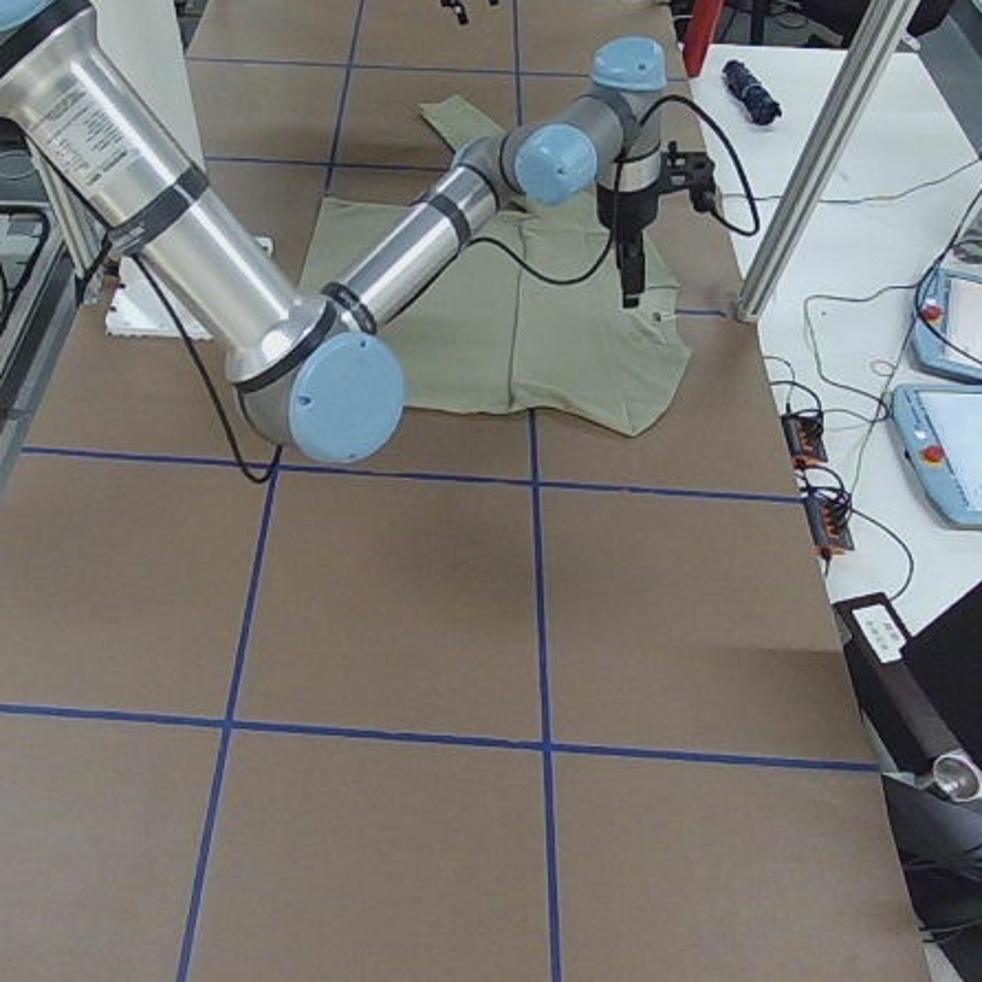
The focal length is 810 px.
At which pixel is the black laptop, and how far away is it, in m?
(980, 721), 0.922 m
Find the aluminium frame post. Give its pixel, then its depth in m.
(842, 133), 1.136 m
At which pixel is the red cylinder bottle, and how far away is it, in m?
(705, 14), 1.992 m
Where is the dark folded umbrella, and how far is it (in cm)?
(762, 108), 196.9 cm
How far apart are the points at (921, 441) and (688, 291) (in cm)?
46.3
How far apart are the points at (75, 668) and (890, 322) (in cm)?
159.4
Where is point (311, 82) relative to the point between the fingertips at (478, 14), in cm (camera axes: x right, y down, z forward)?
-36.3, 2.0, 23.4
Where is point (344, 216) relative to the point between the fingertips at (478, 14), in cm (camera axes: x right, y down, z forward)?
-27.1, 43.3, -5.6
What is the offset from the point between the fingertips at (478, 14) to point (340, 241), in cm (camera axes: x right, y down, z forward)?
-27.8, 49.4, -9.8
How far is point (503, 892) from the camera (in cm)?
91.2
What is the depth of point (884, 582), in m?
1.252
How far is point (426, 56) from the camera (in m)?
1.975
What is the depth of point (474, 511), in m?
1.205
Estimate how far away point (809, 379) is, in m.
1.491
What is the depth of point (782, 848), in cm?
93.9
